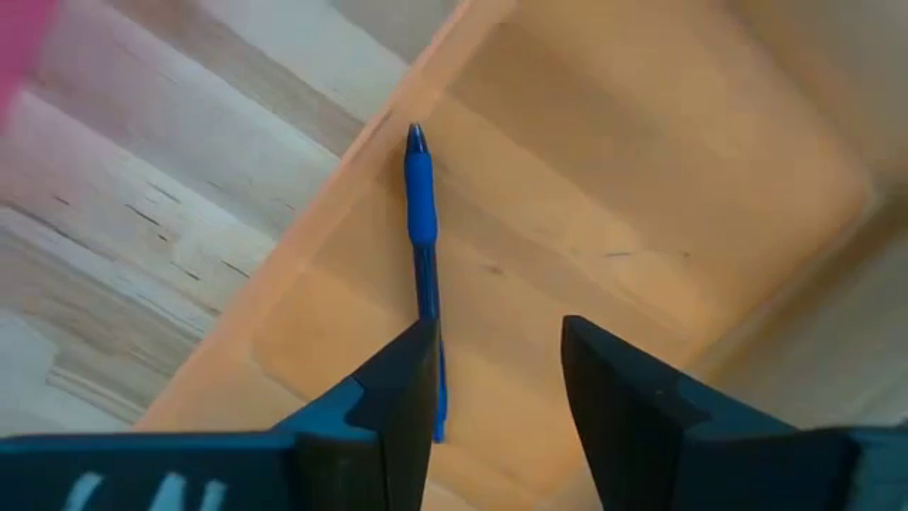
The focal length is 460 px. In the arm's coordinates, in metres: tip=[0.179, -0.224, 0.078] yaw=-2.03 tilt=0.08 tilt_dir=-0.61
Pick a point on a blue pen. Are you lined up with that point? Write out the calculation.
Blue pen: at (417, 161)
Spot straight below the gripper: (487, 242)
Gap right in the picture ≈ -0.027 m
Gap up in the picture ≈ 0.035 m
Picture right, in the arm's axes = (cos(yaw), sin(yaw)) = (cos(-2.03), sin(-2.03)) = (-0.443, -0.896)
Picture up, in the arm's axes = (-sin(yaw), cos(yaw)) = (0.896, -0.443)
Move = gap right × picture right + gap up × picture up = -0.027 × (-0.443, -0.896) + 0.035 × (0.896, -0.443) = (0.043, 0.009) m
New position = tip + move = (0.179, -0.224) + (0.043, 0.009) = (0.222, -0.215) m
Length of the move = √(0.043² + 0.009²) = 0.044 m
Lined up (within 0.02 m)? 0.044 ≥ 0.02, so no
